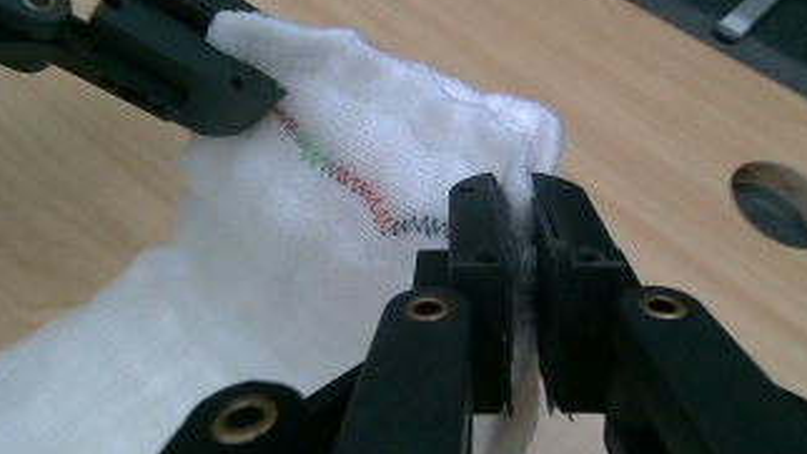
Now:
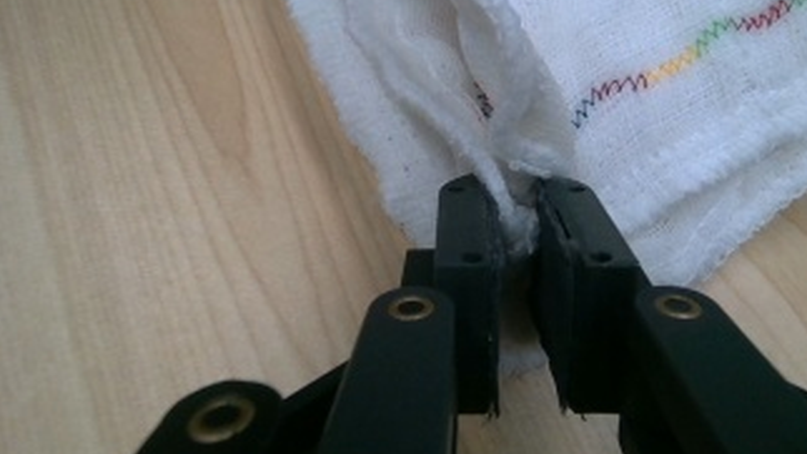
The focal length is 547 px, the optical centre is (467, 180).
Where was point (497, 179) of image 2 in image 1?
moved
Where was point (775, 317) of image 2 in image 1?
out of view
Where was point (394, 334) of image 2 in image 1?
on the gripper
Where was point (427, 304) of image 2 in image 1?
on the gripper
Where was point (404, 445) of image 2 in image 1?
on the gripper
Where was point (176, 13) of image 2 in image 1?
out of view
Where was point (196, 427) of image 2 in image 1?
on the gripper
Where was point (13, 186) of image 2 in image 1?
out of view
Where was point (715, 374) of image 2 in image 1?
on the gripper
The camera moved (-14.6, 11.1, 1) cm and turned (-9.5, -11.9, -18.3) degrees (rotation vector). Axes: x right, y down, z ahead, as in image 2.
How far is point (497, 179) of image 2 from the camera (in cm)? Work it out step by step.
Match in image 1: it moved, so can't triangulate
Depth ≈ 9.3 cm
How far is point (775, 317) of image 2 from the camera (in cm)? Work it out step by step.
Match in image 1: out of view, so can't triangulate
Depth ≈ 11.9 cm
